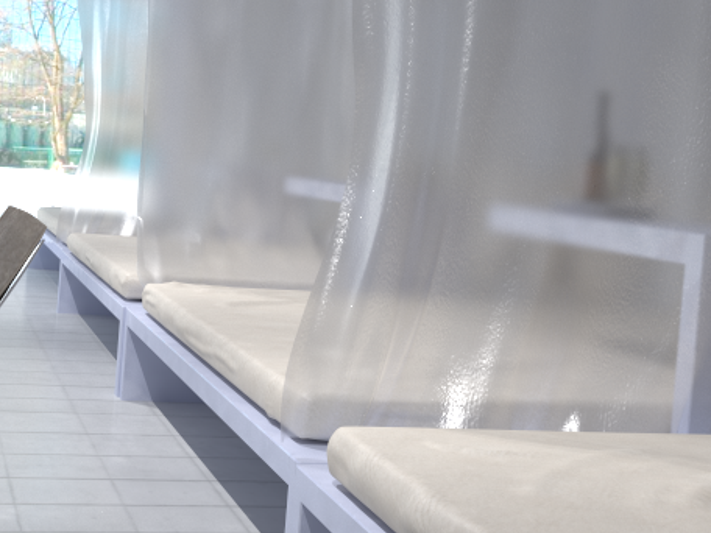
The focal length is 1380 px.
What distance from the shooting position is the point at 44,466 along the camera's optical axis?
3522 millimetres

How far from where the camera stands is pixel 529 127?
8.24 feet

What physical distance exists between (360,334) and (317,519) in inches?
12.9

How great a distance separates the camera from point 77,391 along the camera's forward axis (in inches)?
181

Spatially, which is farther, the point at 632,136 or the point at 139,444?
the point at 139,444

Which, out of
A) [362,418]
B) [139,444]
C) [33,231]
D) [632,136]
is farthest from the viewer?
[139,444]

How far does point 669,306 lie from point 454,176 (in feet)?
1.60

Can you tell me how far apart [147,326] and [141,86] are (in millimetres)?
2813

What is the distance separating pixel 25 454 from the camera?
3642mm

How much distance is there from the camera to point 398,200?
2.42 metres

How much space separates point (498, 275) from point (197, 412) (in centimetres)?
210

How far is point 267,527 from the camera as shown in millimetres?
3140

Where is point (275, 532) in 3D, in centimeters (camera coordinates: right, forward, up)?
(-18, 311, -59)

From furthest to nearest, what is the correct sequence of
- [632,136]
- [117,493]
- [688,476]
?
[117,493] → [632,136] → [688,476]

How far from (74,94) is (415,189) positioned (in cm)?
904

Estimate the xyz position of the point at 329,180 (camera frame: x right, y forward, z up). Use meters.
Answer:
(-0.09, 4.74, 0.30)

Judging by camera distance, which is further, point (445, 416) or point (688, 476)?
point (445, 416)

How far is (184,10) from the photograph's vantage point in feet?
14.7

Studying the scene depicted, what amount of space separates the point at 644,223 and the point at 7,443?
1948 millimetres

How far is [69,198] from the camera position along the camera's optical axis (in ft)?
21.9

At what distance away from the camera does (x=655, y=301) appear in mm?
2630

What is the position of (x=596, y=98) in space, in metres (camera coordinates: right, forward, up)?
(0.44, 2.55, 0.31)

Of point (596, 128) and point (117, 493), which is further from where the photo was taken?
point (117, 493)
